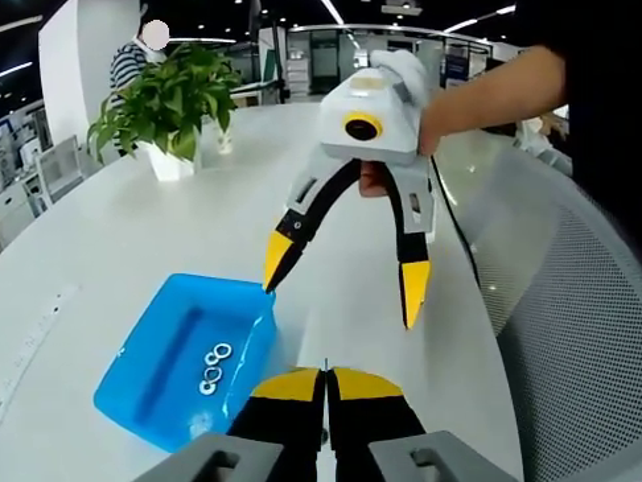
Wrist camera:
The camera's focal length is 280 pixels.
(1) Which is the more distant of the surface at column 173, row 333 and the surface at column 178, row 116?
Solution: the surface at column 178, row 116
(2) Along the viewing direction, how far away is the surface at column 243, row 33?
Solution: roughly 425.6 cm
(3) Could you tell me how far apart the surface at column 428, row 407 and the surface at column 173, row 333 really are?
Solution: roughly 25.7 cm
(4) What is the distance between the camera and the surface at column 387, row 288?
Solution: roughly 31.2 cm
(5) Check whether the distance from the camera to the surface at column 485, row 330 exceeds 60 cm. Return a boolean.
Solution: false
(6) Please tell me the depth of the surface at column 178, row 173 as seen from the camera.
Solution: roughly 63.4 cm
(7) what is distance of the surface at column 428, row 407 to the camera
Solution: roughly 19.2 cm
